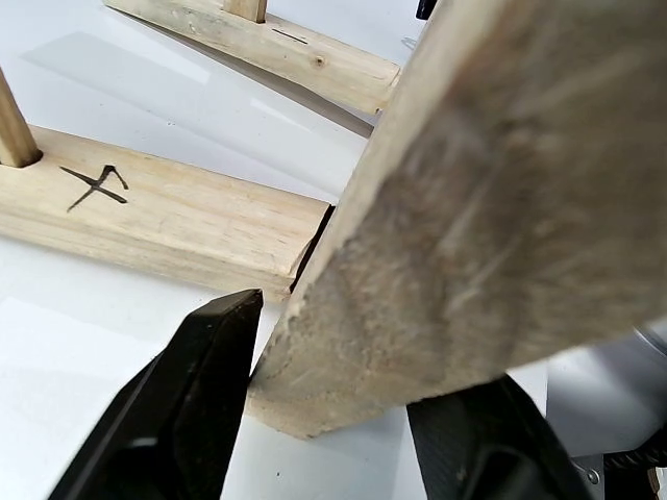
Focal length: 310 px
In this image, the depth of the spot at pixel [250, 26] is roughly 8 inches.
The camera's distance to the spot at pixel [39, 399] comes out to 4 inches.
The range from the camera to the spot at pixel [371, 395] is 3 inches.
In this image, the depth of the spot at pixel [201, 269] is roughly 4 inches.
